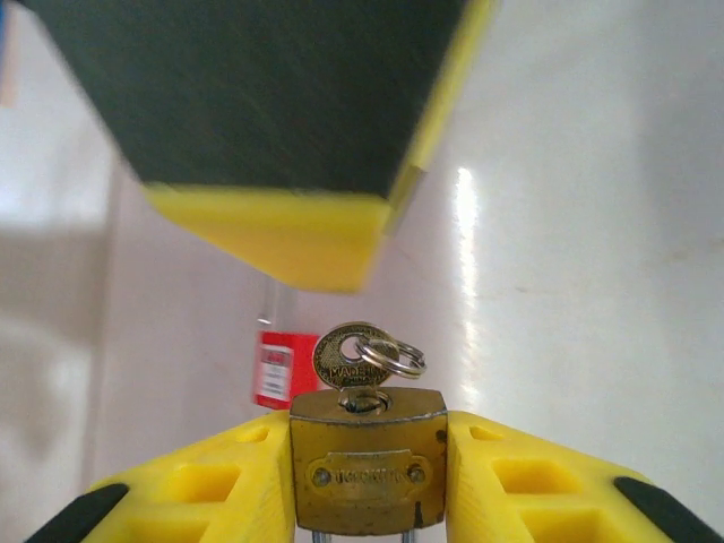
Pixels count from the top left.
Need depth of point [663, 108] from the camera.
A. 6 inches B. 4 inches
A. 6 inches

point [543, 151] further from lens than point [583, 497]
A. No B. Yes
B. Yes

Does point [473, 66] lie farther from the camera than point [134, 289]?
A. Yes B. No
B. No

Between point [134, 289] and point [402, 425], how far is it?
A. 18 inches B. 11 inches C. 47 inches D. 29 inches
A. 18 inches

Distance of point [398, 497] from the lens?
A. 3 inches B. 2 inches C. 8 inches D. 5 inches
A. 3 inches

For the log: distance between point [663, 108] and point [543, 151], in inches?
2 inches.

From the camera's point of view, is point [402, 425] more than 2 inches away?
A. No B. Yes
B. Yes

